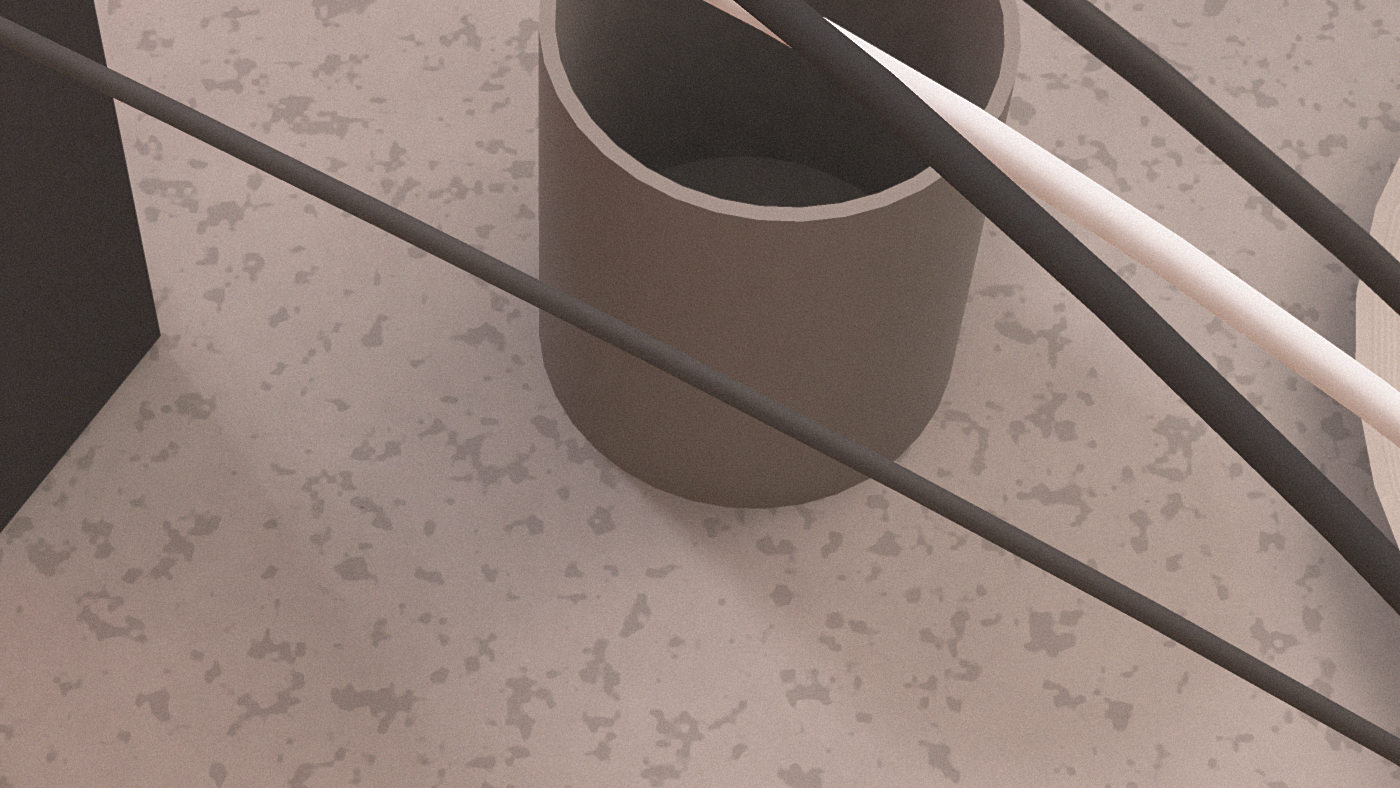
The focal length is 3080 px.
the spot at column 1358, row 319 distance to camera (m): 0.640
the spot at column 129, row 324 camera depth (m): 0.633
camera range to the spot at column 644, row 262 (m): 0.571
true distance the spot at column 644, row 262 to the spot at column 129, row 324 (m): 0.124
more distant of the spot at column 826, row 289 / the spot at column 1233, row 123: spot at column 826, row 289
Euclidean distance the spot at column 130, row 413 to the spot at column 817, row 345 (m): 0.153
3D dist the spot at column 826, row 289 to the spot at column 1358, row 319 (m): 0.135
